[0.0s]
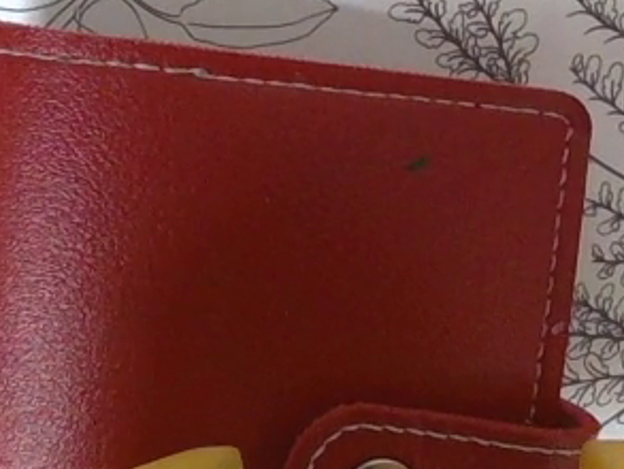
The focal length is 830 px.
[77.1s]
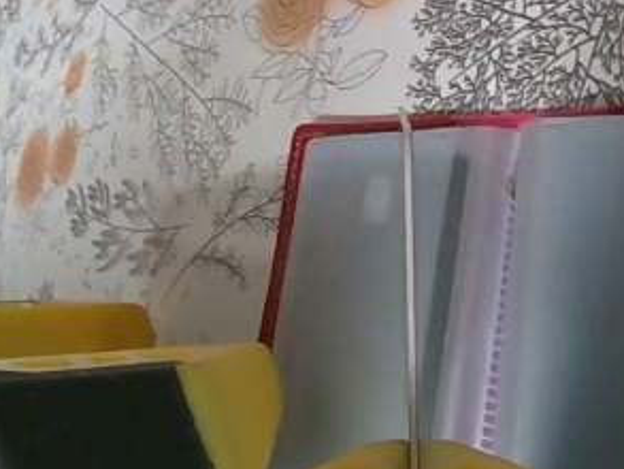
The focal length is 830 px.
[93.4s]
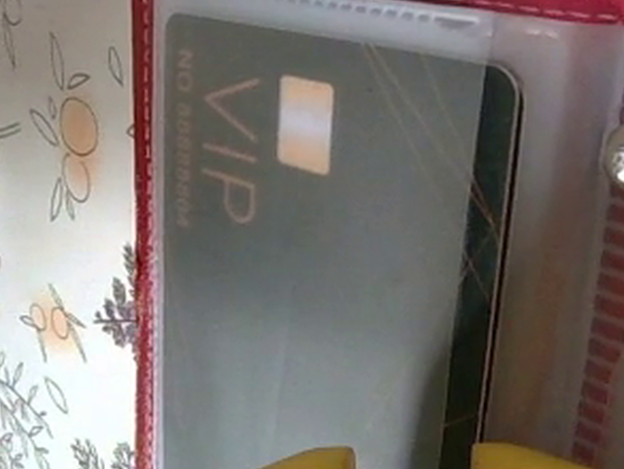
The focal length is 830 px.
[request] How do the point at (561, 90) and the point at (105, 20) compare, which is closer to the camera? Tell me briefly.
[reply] Should be the point at (561, 90).
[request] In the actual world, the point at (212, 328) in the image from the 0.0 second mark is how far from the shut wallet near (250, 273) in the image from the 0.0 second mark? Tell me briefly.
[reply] About 0.8 cm.
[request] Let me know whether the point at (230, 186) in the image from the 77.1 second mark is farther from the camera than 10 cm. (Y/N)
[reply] Y
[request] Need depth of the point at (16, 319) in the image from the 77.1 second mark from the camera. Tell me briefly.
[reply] Depth: 25.8 cm.
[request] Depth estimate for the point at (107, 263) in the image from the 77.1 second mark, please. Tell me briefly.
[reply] Its depth is about 33.1 cm.
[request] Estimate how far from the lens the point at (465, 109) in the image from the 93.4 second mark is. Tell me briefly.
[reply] Close to 8.7 cm.
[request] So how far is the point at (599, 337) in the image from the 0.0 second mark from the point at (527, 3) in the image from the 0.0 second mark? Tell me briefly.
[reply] About 5.0 cm apart.
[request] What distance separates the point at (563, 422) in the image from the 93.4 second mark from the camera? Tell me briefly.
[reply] Around 8.9 cm.
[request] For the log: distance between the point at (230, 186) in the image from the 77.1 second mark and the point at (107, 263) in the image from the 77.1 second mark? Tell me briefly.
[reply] 8.8 cm
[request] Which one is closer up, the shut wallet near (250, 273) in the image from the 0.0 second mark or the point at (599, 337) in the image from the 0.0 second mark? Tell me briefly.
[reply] The shut wallet near (250, 273) in the image from the 0.0 second mark is nearer.
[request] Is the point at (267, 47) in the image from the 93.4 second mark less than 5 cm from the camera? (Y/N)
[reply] N
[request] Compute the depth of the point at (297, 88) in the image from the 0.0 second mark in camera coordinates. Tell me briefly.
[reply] Roughly 9.4 cm.
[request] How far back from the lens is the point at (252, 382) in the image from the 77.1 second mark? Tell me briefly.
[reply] Its depth is about 17.6 cm.
